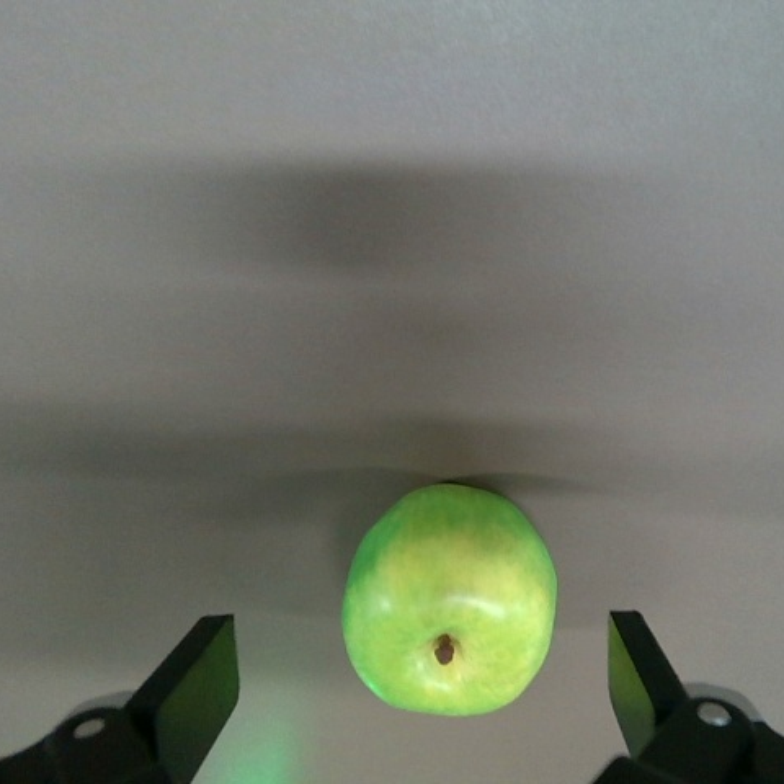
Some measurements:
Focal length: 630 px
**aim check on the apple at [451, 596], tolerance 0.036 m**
yes

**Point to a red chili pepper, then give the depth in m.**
No red chili pepper in view, so I can't say.

